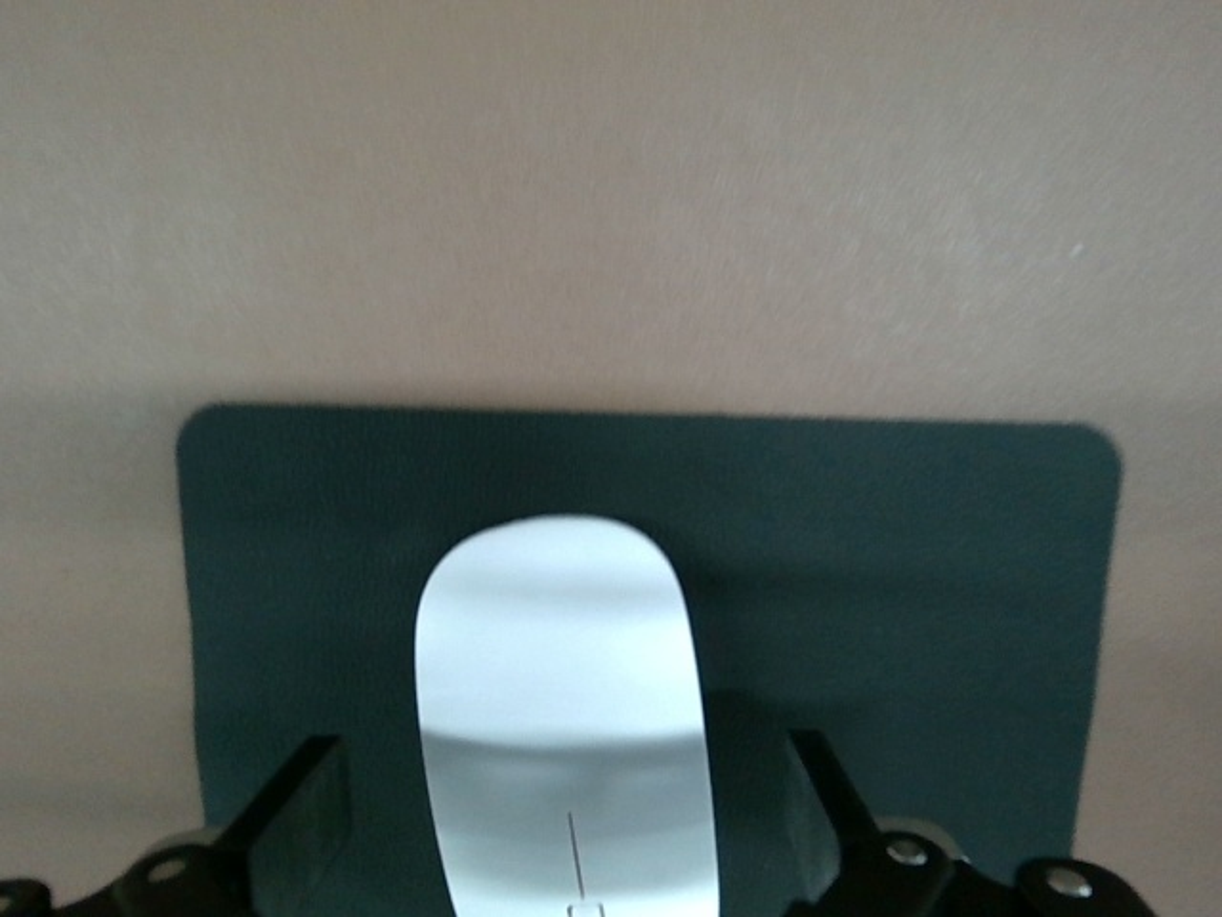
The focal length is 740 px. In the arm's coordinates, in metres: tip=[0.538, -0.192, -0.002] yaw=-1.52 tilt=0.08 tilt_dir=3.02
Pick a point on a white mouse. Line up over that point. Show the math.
White mouse: at (562, 688)
Going straight down, the gripper lands at: (570, 746)
Offset right in the image ≈ 0.000 m
Offset up in the image ≈ 0.016 m
Image right, in the arm's axes = (cos(yaw), sin(yaw)) = (cos(-1.52), sin(-1.52)) = (0.051, -0.999)
Image up, in the arm's axes = (-sin(yaw), cos(yaw)) = (0.999, 0.051)
Move = offset right * image right + offset up * image up = 0.000 * (0.051, -0.999) + 0.016 * (0.999, 0.051) = (0.016, 0.001) m
New position = tip + move = (0.538, -0.192) + (0.016, 0.001) = (0.554, -0.191) m
Distance to move = sqrt(0.016^2 + 0.001^2) = 0.016 m
Lined up to begin with (within 0.02 m)? 0.016 < 0.02, so yes
